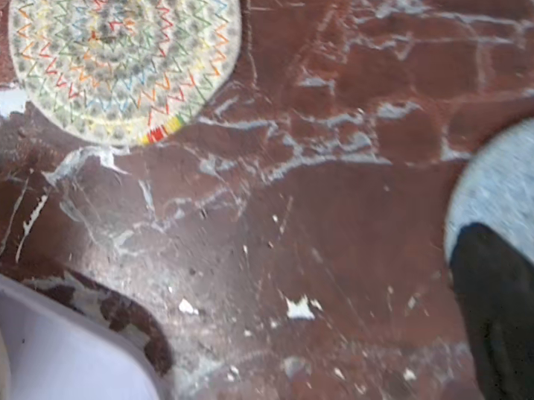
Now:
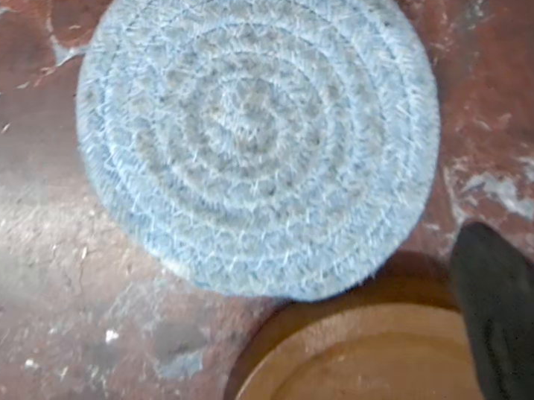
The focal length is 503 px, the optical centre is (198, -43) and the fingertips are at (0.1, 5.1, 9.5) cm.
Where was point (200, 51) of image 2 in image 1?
out of view
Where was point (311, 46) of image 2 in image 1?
out of view
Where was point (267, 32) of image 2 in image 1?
out of view
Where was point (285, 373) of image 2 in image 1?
out of view
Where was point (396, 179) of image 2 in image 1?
out of view
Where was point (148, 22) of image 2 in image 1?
[531, 158]
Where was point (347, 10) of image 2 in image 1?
out of view
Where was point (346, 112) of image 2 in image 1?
out of view
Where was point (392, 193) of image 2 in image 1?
out of view
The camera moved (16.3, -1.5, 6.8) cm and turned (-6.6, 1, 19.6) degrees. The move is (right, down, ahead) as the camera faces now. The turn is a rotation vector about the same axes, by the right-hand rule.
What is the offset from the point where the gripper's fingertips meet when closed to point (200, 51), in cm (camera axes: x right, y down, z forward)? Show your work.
Same point in image 1: out of view, so can't triangulate
Depth ≈ 14.9 cm
Right of the camera ≈ 0.1 cm
Down from the camera ≈ 2.6 cm
From the fingertips = (right, down, depth) − fingertips = (0.1, 2.6, 14.9) − (0.1, 5.1, 9.5) = (0.0, -2.5, 5.4) cm
Between the fingers? no
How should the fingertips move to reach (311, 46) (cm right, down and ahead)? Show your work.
Same point in image 1: out of view, so can't triangulate
Depth ≈ 14.7 cm
Right of the camera ≈ 3.3 cm
Down from the camera ≈ 2.4 cm
From the fingertips = (right, down, depth) − fingertips = (3.3, 2.4, 14.7) − (0.1, 5.1, 9.5) = (3.2, -2.7, 5.2) cm
Between the fingers? no
